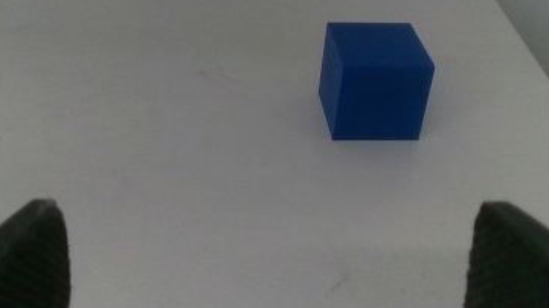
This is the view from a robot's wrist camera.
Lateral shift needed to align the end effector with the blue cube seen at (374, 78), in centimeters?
6.8 to the right
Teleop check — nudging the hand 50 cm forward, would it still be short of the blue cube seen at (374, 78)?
no
